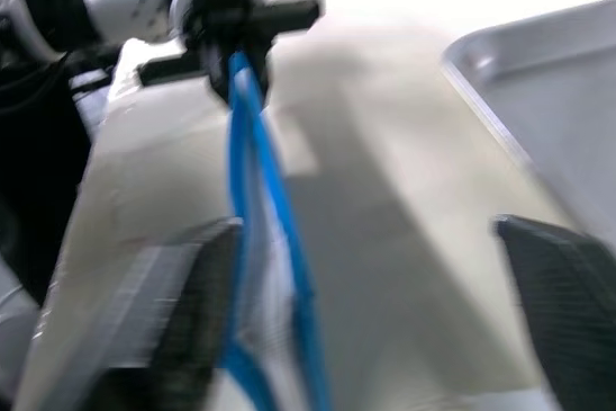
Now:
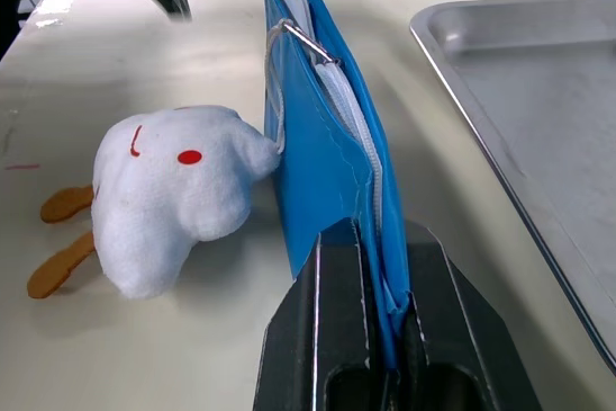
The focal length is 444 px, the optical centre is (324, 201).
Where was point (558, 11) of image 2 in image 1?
[584, 22]
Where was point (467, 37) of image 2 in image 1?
[498, 61]
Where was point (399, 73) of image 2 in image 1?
[441, 106]
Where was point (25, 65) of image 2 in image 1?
[114, 149]
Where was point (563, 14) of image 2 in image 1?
[590, 23]
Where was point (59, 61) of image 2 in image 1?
[140, 140]
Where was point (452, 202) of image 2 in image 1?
hidden
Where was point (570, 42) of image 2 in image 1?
[601, 47]
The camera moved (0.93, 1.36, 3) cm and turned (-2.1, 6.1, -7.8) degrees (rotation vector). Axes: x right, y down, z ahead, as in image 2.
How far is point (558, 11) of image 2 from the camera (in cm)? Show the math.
Same point in image 1: (584, 22)
Lens distortion: small
Corrected for the turn = (584, 22) rotated by (2.1, -6.1, 7.8) degrees = (549, 46)
Shift in y = 46 - 11 = 35 px
Pixels from centre = 46 - 201 = -155 px
Depth = (focal length × move down - pixels from centre × move ahead) / shift = (444 × 1.36 - (-155) × 3) / 35 = (603.84 - (-465)) / 35 = 1068.84 / 35 = 30.5 cm
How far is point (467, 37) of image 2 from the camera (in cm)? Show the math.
Same point in image 1: (498, 61)
Lens distortion: small
Corrected for the turn = (498, 61) rotated by (2.1, -6.1, 7.8) degrees = (465, 70)
Shift in y = 70 - 37 = 33 px
Pixels from centre = 70 - 201 = -131 px
Depth = (focal length × move down - pixels from centre × move ahead) / shift = (444 × 1.36 - (-131) × 3) / 33 = (603.84 - (-393)) / 33 = 996.84 / 33 = 30.2 cm
